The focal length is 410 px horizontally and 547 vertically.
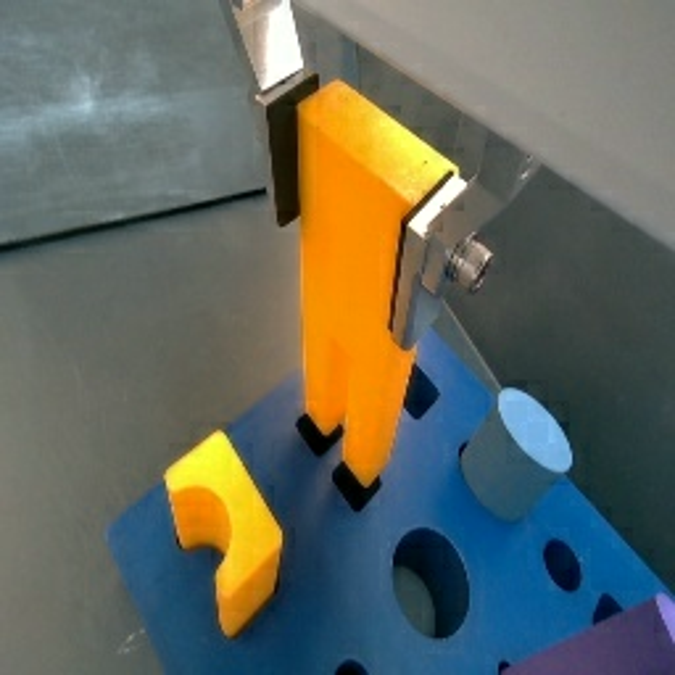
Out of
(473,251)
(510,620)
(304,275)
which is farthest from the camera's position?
(510,620)

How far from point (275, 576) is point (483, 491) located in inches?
5.04

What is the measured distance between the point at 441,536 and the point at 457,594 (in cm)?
2.6

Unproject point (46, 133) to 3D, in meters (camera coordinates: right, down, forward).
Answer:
(-0.241, -0.130, 0.345)

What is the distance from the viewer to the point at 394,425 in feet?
0.644

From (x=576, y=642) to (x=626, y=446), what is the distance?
175 millimetres

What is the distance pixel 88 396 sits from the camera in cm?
29.1

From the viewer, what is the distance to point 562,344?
1.046 feet

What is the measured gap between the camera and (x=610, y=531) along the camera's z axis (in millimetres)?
252

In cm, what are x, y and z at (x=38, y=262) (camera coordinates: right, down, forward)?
(-24.4, -4.7, 34.1)

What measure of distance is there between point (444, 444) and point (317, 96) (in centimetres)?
18.7

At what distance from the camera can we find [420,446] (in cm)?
25.9

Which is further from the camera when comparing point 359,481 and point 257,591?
point 359,481

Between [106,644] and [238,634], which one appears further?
[106,644]

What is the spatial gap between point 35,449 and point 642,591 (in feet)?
1.244

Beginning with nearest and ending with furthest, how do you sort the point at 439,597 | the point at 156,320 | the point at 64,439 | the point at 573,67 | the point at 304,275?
the point at 573,67, the point at 304,275, the point at 439,597, the point at 64,439, the point at 156,320

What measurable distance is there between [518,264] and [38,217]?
0.406m

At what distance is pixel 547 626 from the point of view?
218 millimetres

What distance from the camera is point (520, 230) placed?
0.339 metres

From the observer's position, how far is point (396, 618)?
207 millimetres

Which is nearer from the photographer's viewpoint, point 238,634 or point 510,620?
point 238,634

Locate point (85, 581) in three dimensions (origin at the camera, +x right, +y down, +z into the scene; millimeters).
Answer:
(-141, 106, 235)

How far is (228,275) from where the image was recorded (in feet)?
1.217
